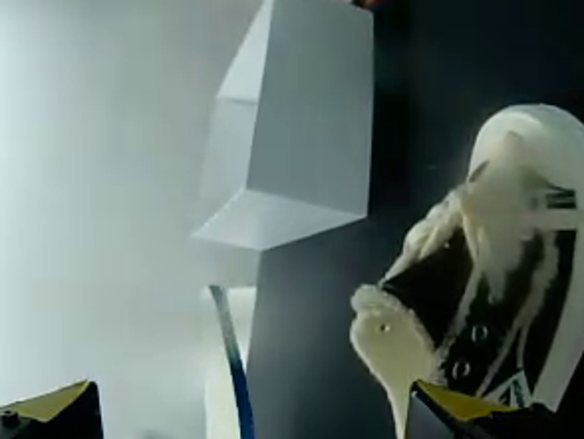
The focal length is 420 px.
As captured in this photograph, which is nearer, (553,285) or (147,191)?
(553,285)

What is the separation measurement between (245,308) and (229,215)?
3.217 ft

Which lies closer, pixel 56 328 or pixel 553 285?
pixel 553 285

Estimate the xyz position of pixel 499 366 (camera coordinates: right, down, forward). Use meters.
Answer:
(0.101, 0.069, 0.176)

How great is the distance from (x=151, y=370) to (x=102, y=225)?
0.601 metres

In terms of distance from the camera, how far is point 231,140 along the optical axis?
2.639 feet

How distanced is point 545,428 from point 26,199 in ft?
5.720

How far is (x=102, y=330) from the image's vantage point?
1.447m

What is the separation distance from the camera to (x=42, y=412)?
76 mm

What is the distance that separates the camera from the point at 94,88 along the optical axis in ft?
5.184

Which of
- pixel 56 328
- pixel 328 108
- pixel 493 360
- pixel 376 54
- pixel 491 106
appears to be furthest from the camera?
pixel 56 328

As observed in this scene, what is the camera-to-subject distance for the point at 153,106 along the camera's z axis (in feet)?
5.443

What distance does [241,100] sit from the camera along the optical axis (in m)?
0.804

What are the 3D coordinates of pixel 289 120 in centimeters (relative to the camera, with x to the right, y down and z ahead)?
(-0.2, -10.7, 44.2)

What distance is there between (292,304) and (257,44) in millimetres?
392

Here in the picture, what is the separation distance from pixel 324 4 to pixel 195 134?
1.294 metres

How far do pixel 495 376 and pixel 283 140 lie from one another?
1.059ft

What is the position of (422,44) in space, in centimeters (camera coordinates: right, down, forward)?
(14.0, -18.5, 40.4)

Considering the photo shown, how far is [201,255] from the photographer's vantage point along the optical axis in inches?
64.37

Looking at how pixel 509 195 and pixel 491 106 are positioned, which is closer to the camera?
pixel 509 195

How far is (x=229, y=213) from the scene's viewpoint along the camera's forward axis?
51.9 cm

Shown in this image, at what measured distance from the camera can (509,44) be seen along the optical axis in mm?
283

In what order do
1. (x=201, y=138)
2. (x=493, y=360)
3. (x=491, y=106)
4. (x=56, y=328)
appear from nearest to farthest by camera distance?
1. (x=493, y=360)
2. (x=491, y=106)
3. (x=56, y=328)
4. (x=201, y=138)
